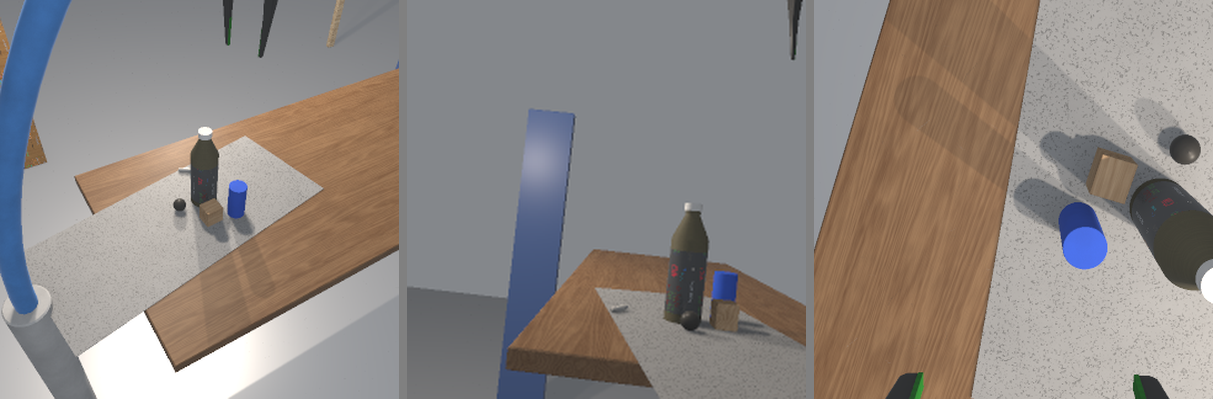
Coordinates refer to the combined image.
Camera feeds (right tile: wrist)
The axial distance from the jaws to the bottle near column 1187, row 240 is 289 mm.
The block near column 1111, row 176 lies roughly 415 mm from the fingertips.
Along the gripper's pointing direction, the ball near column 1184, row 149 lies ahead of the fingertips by 418 mm.
